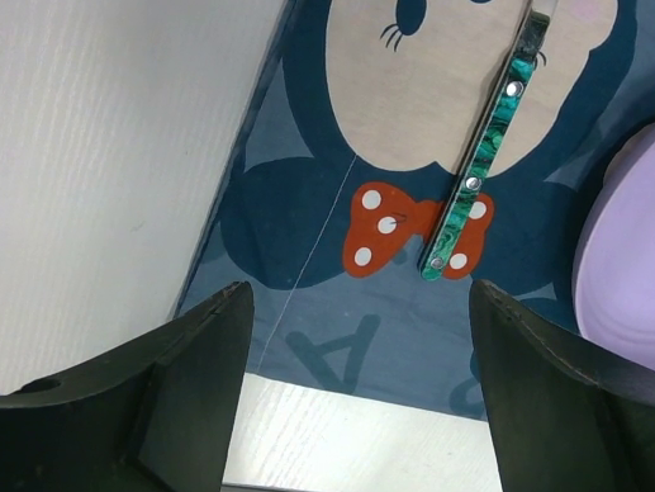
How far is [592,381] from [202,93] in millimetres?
179

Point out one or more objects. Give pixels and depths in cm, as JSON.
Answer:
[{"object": "mat", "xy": [286, 241], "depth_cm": 23.8}, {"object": "fork", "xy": [476, 165], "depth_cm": 22.7}]

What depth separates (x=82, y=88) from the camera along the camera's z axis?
7.72 inches

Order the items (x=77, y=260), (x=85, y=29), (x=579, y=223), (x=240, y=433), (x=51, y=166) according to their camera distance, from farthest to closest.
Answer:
(x=240, y=433), (x=579, y=223), (x=77, y=260), (x=51, y=166), (x=85, y=29)

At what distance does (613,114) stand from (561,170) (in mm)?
35

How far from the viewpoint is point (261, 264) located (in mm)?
243

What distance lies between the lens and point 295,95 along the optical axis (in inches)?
8.09

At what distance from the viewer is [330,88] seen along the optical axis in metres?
0.206

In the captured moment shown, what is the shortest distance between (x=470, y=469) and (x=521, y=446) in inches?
11.20

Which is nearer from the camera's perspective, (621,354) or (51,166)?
(51,166)

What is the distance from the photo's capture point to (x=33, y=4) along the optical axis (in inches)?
7.10

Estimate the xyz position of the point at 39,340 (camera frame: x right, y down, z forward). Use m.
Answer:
(-0.140, 0.046, 0.249)

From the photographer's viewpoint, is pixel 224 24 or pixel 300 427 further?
pixel 300 427

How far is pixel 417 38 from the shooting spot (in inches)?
7.91

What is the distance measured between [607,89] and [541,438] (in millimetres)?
197

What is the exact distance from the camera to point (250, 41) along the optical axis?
0.195 metres

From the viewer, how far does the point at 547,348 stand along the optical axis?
0.090 m

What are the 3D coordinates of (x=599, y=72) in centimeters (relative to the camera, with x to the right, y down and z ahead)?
(12.7, -8.0, 21.9)
